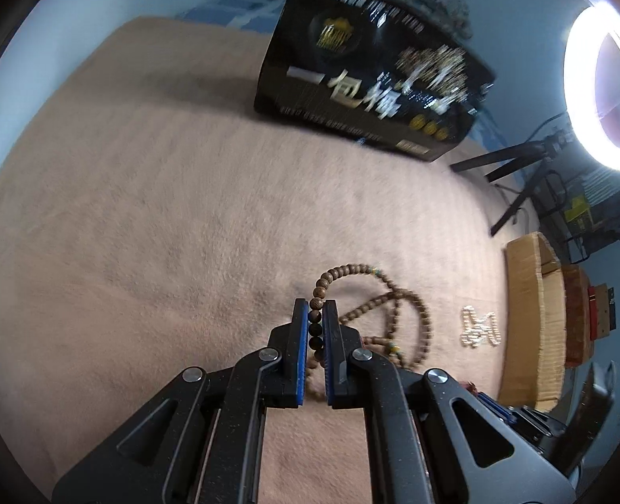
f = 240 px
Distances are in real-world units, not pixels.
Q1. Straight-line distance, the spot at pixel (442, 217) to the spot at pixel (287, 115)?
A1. ~0.205 m

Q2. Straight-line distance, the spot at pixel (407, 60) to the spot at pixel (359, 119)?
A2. ~0.080 m

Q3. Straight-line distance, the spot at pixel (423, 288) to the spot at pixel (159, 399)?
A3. ~0.217 m

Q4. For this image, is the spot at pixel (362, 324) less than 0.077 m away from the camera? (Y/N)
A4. N

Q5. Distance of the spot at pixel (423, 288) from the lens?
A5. ~0.209 m

